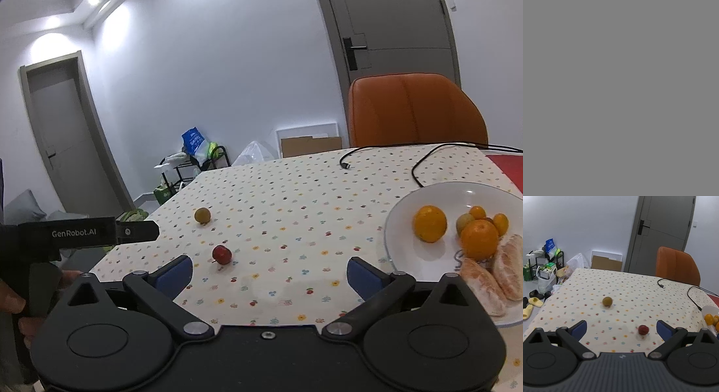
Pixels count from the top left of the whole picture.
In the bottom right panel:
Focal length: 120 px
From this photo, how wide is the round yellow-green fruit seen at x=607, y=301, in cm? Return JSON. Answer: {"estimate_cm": 2.8}
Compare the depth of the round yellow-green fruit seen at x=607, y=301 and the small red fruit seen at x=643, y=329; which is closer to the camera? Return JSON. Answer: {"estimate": "small red fruit"}
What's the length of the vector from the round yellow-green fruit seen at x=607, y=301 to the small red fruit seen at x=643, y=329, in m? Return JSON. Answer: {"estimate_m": 0.124}
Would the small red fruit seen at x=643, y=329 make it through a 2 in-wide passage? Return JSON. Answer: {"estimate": true}
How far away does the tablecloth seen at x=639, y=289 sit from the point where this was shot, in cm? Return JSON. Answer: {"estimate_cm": 42.9}
